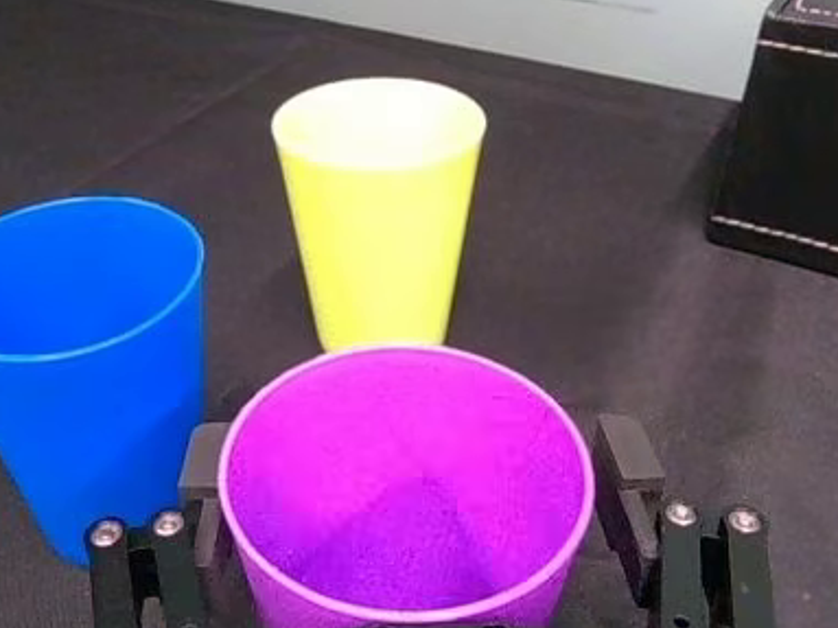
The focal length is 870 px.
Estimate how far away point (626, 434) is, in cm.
17.3
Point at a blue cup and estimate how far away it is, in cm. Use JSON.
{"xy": [62, 309], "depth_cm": 23.2}
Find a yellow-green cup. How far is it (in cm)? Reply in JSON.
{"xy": [368, 281], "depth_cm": 25.7}
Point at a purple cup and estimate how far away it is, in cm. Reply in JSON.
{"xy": [408, 484], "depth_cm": 19.4}
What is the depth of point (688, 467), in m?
0.250
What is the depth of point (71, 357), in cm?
17.1
